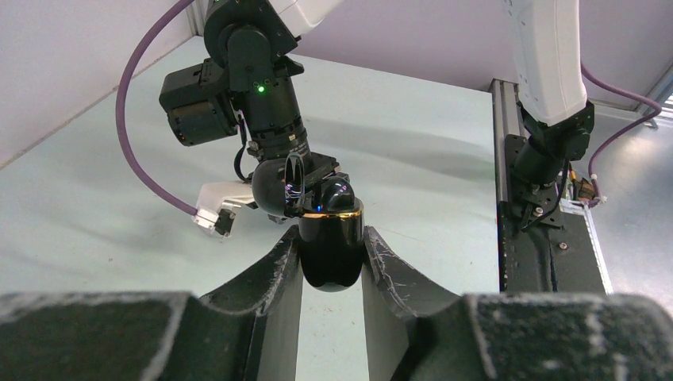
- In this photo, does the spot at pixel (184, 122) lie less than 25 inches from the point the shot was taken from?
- yes
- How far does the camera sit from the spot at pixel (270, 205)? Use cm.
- 11.2 centimeters
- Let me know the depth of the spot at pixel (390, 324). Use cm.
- 6.7 centimeters
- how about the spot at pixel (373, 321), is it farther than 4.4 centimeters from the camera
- yes
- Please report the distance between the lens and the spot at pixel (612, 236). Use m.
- 0.469 meters
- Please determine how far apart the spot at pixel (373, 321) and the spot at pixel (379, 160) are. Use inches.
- 18.4 inches
